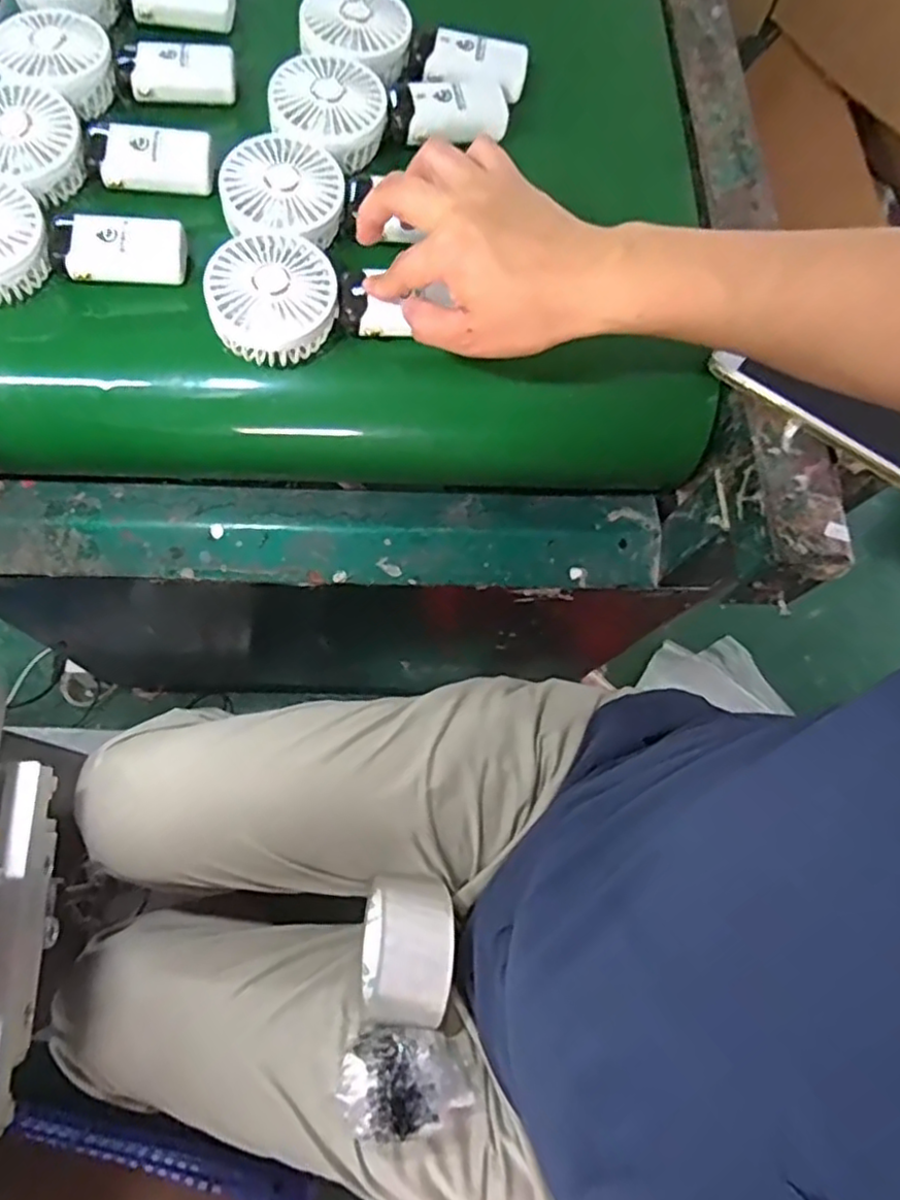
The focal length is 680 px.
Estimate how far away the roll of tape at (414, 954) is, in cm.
48.5
